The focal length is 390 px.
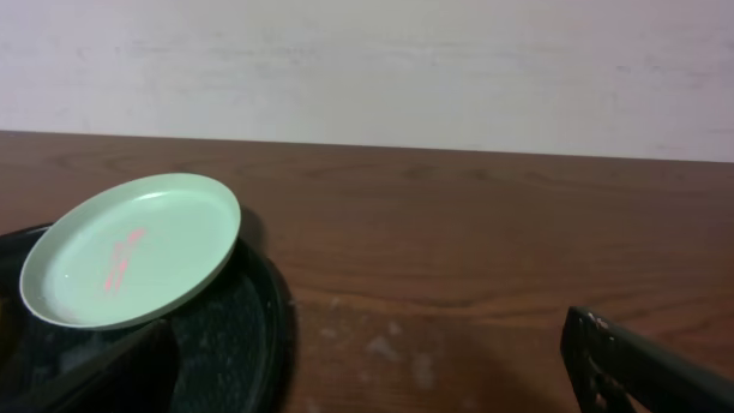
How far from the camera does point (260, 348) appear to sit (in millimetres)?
283

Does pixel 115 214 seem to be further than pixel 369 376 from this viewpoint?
Yes

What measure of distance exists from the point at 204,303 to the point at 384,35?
412 mm

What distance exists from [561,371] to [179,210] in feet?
1.235

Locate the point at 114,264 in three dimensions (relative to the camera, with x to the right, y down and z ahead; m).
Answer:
(-0.231, 0.053, 0.348)

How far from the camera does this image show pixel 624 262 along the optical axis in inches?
15.51

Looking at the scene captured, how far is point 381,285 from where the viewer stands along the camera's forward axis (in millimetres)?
358

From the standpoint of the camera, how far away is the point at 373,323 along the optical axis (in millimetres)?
320

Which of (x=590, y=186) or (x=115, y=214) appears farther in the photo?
(x=590, y=186)

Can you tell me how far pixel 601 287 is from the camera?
0.362m

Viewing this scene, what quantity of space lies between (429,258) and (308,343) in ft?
0.500

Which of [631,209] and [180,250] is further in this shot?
[631,209]

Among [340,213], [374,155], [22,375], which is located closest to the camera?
[22,375]

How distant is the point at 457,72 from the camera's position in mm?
553

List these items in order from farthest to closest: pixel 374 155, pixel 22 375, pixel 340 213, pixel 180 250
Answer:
pixel 374 155
pixel 340 213
pixel 180 250
pixel 22 375

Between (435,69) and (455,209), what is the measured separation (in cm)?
21.4

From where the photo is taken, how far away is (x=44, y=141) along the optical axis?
637 millimetres

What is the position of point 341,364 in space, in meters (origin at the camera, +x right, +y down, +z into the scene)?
(-0.019, 0.116, 0.285)

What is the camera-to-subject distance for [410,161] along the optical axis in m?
0.591

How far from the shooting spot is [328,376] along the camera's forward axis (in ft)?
0.905

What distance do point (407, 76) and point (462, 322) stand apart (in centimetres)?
37.1

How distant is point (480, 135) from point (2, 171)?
69.8 cm

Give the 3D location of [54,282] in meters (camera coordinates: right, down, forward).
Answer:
(-0.267, 0.065, 0.323)
